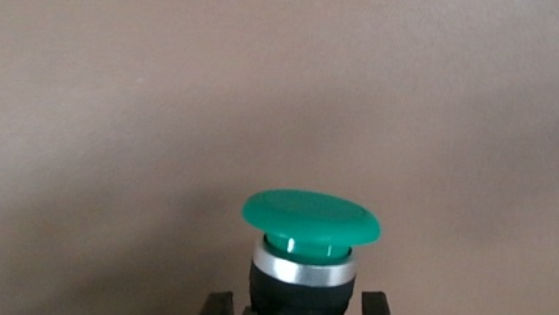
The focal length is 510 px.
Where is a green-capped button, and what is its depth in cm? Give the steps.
Pixel: (314, 229)
Edges: (244, 218), (378, 237)
Size in the image = sqrt((378 - 244)**2 + (237 - 218)**2) = 135 px
Actual size ~ 3.7 cm
Distance from the camera = focal length * actual size / size in the image = 510 * 3.7 / 135 = 14.0 cm
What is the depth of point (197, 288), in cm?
29.9
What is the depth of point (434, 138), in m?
0.285
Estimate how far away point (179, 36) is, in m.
0.279
